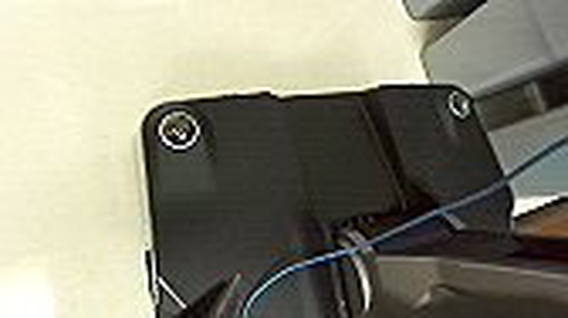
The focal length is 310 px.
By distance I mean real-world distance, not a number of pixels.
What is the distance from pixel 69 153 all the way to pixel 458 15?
124.3 cm

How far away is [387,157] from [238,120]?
0.912ft

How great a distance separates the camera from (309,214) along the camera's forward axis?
452mm

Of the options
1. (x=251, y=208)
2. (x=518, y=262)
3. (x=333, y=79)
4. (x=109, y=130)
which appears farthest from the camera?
(x=333, y=79)

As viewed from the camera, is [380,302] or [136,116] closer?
[380,302]

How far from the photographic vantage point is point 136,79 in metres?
0.724

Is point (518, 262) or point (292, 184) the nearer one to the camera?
point (518, 262)

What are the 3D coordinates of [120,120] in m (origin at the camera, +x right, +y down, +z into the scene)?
(-0.372, -0.089, 0.695)

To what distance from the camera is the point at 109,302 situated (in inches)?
24.50

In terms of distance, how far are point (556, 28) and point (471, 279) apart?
77.5 cm

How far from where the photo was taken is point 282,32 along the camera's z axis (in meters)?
0.871

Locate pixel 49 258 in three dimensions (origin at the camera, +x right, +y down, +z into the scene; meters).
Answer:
(-0.470, 0.200, 0.612)

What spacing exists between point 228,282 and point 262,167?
345 millimetres

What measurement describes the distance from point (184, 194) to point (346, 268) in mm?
243

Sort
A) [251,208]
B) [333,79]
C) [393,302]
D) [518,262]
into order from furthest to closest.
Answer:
[333,79] > [251,208] > [393,302] > [518,262]

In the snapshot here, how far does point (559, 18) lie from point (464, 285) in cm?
79.6

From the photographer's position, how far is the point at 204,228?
1.395 ft

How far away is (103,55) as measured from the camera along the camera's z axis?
713mm

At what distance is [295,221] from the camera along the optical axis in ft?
1.458

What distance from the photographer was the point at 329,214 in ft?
1.619

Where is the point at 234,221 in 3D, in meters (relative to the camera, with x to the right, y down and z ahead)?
(-0.069, 0.089, 0.435)

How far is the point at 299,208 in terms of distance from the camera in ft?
1.489
